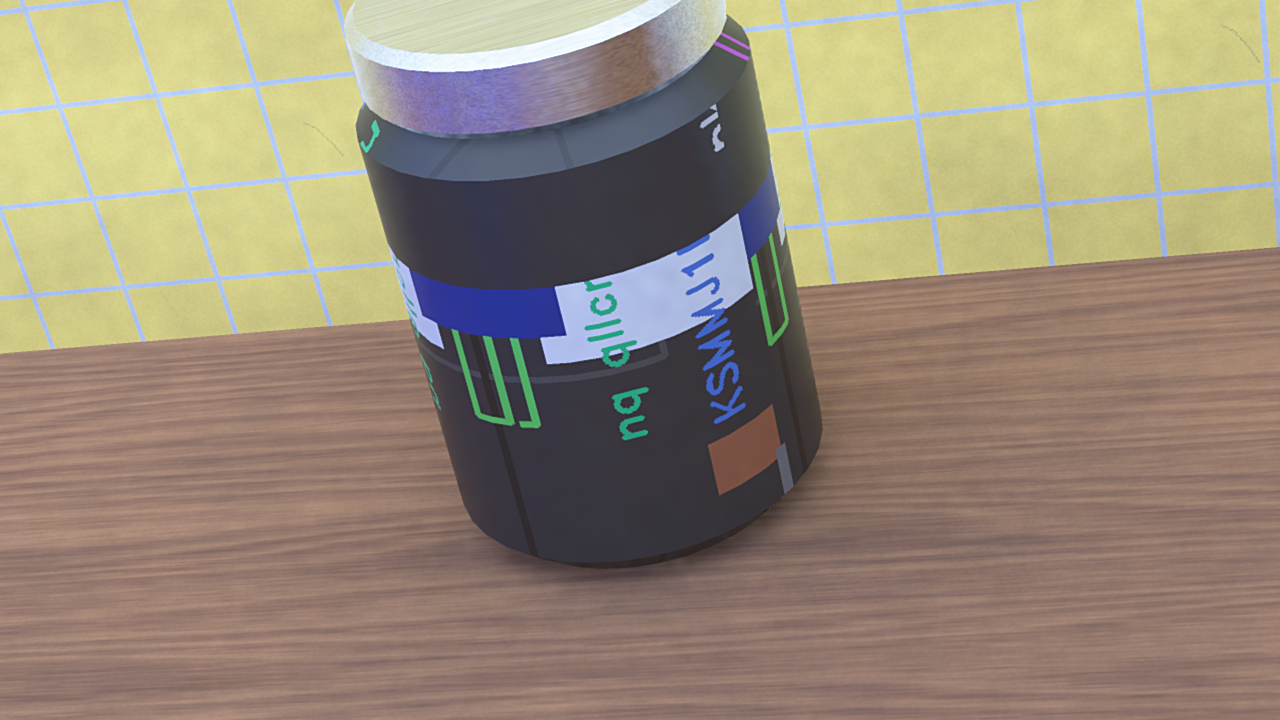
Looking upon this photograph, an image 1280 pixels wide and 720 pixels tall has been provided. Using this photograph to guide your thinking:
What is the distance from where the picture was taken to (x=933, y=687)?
1.269 ft

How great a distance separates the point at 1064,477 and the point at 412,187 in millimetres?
126

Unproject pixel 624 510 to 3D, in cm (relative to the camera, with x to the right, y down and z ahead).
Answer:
(-0.3, 2.6, 41.7)

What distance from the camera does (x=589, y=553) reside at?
423 mm

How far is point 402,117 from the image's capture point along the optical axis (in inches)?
15.41

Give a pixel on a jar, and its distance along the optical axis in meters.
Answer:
(590, 266), 0.393 meters

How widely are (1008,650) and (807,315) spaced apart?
11.9 centimetres

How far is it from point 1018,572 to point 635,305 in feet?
0.258

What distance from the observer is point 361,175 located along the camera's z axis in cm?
66.7

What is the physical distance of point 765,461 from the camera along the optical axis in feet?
1.390

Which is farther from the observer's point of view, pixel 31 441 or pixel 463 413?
pixel 31 441

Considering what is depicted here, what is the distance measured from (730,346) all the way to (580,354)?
1.05 inches

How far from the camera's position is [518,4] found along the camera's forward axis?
392 millimetres

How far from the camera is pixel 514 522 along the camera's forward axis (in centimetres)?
42.7

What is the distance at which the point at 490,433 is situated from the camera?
41.8cm

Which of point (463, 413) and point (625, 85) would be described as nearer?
point (625, 85)

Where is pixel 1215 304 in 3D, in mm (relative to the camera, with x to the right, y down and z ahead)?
(110, -11, 466)

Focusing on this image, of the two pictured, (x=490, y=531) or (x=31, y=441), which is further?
(x=31, y=441)
